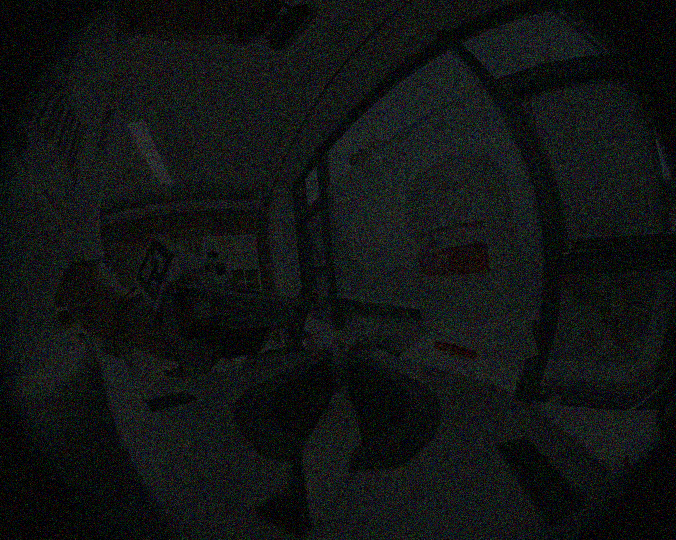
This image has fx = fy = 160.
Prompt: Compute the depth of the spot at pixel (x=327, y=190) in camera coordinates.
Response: 1.75 meters.

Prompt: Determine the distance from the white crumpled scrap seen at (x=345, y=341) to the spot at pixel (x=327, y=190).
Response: 1.92 meters.

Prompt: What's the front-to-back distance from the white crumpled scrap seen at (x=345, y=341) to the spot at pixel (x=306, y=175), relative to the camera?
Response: 2.18 meters.

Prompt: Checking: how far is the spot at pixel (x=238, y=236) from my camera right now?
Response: 2.79 meters.

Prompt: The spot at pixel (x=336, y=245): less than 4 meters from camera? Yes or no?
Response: Yes.

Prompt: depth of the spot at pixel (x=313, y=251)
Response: 2.27 meters.

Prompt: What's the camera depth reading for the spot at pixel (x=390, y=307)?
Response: 1.33 meters.

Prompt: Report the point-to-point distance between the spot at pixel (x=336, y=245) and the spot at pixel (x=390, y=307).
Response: 0.89 meters.

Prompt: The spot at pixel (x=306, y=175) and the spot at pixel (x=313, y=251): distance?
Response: 1.25 meters.

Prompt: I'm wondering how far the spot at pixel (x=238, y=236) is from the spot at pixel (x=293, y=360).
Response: 3.43 meters.

